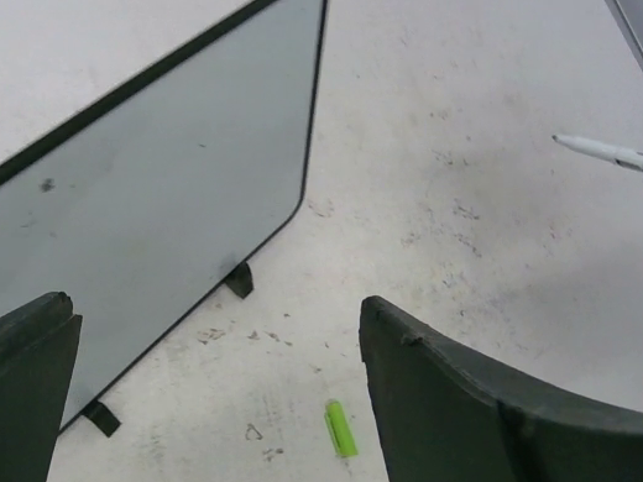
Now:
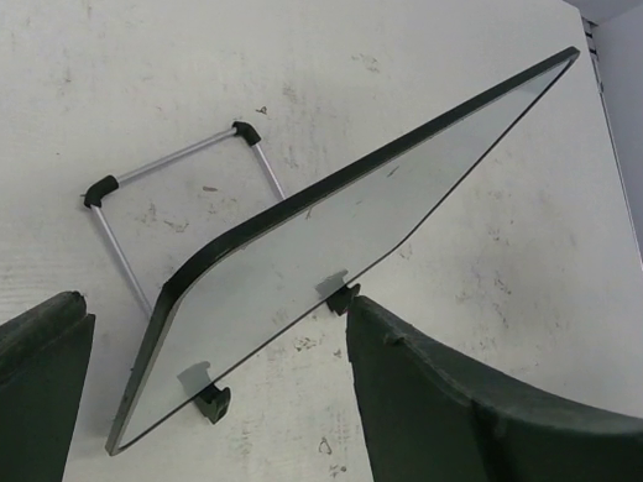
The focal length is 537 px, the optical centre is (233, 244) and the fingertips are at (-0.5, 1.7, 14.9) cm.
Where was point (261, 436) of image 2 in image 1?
[174, 437]
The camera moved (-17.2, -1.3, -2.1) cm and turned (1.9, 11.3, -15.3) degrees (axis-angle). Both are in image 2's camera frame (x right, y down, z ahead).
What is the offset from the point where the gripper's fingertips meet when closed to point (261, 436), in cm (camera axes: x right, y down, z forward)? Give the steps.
In image 1: (174, 437)
Lens distortion: small
Corrected for the turn = (174, 437) rotated by (-1.9, -11.3, 15.3) degrees = (7, 429)
Shift in x = 7 − 261 = -254 px
Pixels from centre = 7 − 233 = -226 px
Depth = (focal length × move right − pixels from centre × move ahead) ÷ shift = (537 × (-17.2) − (-226) × (-2.1)) ÷ (-254) = (-9236.4 − 474.6) ÷ (-254) = -9711 ÷ (-254) = 38.2 cm
Right of the camera = (x − centre x) × depth ÷ focal length = (261 − 233) × 38.2 ÷ 537 = 2.0 cm
Down from the camera = (y − centre y) × depth ÷ focal length = (436 − 244) × 38.2 ÷ 537 = 13.7 cm
Offset = (right, down, depth) − fingertips = (2.0, 13.7, 38.2) − (-0.5, 1.7, 14.9) = (2.5, 12.0, 23.3) cm
Would closing now pinch that exact spot? no
